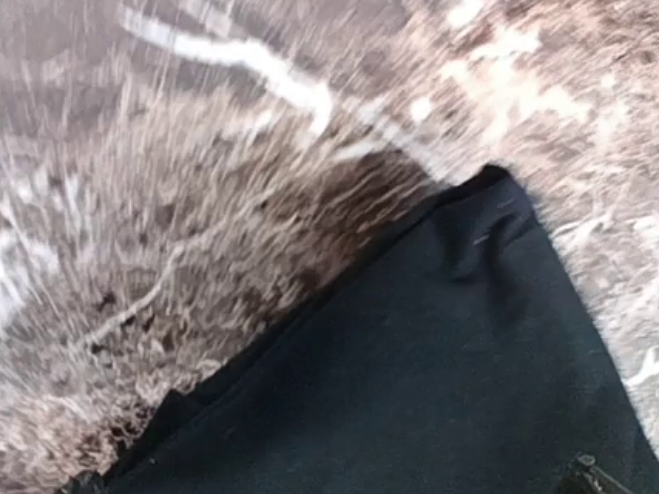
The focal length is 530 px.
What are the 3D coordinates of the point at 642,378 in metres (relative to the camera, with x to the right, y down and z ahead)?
(0.153, 0.066, 0.223)

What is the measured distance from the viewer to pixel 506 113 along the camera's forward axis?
0.686ft

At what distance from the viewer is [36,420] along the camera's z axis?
0.442 feet

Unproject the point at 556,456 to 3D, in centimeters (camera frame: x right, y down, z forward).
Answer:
(9.2, 8.6, 19.2)

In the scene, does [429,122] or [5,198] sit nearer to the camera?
[5,198]

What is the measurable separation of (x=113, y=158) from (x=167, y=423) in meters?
0.082

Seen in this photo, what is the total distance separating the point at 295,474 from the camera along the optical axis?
0.154 m

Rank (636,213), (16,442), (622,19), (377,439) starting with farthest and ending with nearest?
(622,19)
(636,213)
(377,439)
(16,442)

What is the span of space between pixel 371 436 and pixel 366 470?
0.012 metres

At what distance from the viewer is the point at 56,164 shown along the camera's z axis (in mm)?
145

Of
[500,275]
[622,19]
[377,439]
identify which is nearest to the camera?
[377,439]

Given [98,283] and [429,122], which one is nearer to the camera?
[98,283]

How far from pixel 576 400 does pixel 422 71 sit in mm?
148

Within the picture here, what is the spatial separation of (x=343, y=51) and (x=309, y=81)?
0.76 inches

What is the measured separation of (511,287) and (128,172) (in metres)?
0.142

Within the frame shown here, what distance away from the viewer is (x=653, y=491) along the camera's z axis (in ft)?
0.718

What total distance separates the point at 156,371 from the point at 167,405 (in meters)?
0.011

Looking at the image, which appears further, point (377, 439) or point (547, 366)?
point (547, 366)

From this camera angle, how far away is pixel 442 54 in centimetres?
20.1

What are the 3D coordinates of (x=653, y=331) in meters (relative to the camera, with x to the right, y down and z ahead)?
(0.162, 0.044, 0.230)

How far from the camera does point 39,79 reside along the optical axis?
0.477 feet

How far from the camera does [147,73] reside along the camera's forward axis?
0.519 feet

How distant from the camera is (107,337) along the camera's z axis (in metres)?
0.146
